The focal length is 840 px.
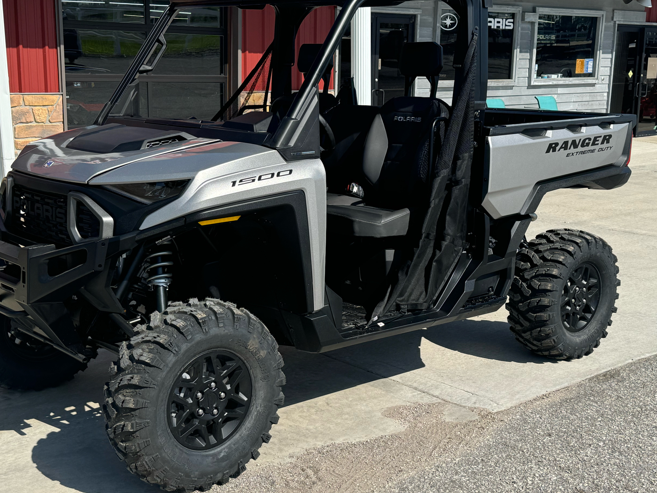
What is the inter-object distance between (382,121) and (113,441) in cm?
245

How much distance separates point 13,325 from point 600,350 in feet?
11.6

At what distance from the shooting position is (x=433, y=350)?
542 centimetres

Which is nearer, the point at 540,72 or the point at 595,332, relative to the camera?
the point at 595,332

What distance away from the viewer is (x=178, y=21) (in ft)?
22.8

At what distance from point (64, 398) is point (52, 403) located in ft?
0.25

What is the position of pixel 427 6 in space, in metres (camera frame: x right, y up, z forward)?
(1.69, 4.12, 14.42)

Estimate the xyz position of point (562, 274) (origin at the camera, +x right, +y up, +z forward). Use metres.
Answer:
(1.39, -0.17, 5.01)

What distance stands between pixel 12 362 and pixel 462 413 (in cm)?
238

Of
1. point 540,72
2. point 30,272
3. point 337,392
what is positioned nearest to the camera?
point 30,272

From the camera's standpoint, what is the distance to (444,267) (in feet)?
14.8

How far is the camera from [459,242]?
14.8ft

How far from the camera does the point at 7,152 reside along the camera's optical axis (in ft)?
28.4

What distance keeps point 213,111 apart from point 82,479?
97.0 inches

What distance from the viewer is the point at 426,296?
449 cm

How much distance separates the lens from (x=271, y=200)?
12.0 ft

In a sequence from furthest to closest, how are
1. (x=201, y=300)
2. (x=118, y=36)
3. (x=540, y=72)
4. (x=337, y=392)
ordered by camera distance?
(x=540, y=72), (x=118, y=36), (x=337, y=392), (x=201, y=300)

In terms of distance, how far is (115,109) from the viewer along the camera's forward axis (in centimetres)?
468

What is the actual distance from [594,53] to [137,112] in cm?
1514

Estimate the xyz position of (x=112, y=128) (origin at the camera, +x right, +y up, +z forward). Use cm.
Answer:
(-109, 60, 422)

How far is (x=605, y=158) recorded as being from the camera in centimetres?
533

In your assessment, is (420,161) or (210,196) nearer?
(210,196)
